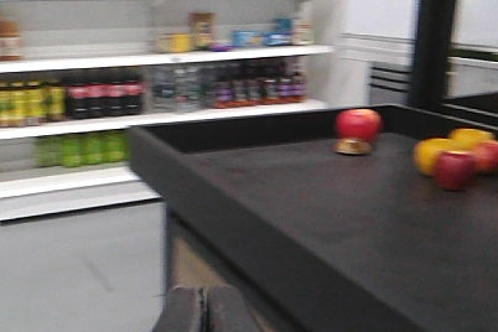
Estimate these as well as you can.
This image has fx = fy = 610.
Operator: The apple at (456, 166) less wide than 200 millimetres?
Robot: Yep
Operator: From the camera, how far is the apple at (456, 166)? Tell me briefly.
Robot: Relative to the camera, the apple at (456, 166) sits at a depth of 43.1 inches.
